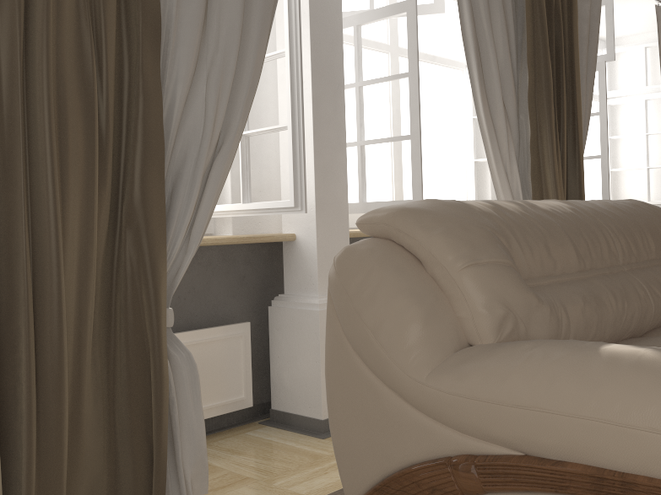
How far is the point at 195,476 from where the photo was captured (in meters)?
2.18

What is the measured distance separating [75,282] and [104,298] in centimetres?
17

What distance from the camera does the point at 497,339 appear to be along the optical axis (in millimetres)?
1790

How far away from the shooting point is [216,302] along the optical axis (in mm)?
3122

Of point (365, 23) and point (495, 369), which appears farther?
point (365, 23)

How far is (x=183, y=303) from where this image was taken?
3.00 m

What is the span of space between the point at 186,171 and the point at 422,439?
0.99 m

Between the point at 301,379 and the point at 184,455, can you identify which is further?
the point at 301,379

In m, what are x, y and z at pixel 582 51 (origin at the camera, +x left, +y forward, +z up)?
(-1.36, 4.00, 1.06)

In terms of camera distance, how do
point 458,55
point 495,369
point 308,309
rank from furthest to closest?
point 458,55 > point 308,309 > point 495,369

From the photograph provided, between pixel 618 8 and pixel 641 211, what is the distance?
301 cm

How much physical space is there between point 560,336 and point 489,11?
1862mm

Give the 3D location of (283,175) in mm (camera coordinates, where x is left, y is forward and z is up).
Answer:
(200, 3151, 303)

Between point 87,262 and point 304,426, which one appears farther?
point 304,426

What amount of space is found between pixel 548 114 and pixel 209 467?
2157mm

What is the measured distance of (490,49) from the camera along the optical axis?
3.30 m

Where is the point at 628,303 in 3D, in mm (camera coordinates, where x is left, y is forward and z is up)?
(-899, 2261, -170)

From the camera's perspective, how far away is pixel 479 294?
1799mm

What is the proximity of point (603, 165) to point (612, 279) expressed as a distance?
2.57m

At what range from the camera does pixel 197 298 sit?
305cm

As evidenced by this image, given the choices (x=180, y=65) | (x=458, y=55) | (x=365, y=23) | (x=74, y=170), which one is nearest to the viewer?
(x=74, y=170)

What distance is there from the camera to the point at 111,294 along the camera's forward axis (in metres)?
2.01

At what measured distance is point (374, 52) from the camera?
4.09 meters
